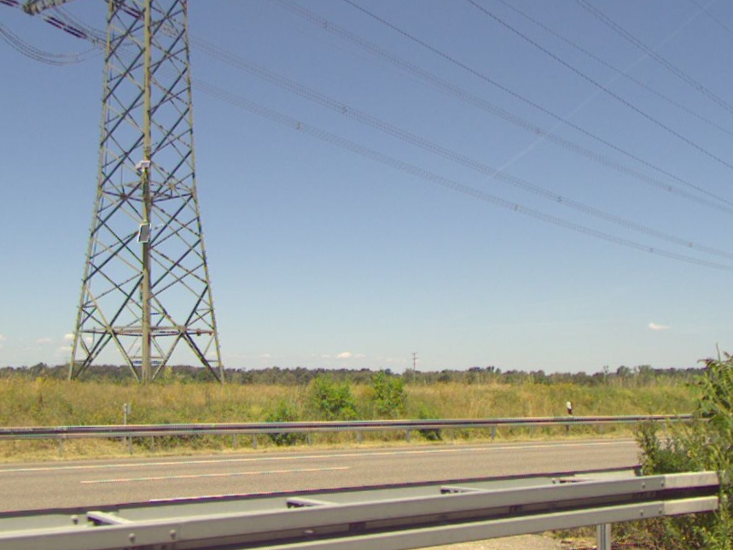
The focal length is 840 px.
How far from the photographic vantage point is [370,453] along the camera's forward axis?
1992 cm

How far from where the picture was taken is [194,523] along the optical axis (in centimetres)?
420

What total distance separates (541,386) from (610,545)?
108ft

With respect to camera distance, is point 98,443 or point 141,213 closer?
point 98,443

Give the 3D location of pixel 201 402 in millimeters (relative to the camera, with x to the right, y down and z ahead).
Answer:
(-5616, 4130, 27862)

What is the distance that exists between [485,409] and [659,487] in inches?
1108

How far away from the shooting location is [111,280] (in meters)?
46.6

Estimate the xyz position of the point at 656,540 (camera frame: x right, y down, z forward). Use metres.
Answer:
(2.40, 2.13, 7.17)

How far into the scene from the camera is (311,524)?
16.2 feet

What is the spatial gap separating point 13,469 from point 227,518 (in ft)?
42.1

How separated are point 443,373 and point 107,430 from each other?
57.9 ft

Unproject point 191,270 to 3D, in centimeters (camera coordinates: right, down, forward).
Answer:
(-984, -30, 4658)

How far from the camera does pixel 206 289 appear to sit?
46.2 meters

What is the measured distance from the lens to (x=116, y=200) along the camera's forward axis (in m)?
44.2

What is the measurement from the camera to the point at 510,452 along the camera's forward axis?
19.7m

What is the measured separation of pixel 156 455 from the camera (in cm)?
1918

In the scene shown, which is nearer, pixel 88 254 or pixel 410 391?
pixel 410 391

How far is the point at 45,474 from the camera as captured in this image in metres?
14.1

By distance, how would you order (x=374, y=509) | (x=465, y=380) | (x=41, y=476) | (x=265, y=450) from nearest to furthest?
(x=374, y=509) → (x=41, y=476) → (x=265, y=450) → (x=465, y=380)

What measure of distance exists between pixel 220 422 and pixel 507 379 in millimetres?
18555

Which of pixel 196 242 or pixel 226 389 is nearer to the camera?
pixel 226 389

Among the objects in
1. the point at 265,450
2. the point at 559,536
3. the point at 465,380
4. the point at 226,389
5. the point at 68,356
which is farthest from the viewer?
the point at 68,356

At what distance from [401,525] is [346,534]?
1.45 ft
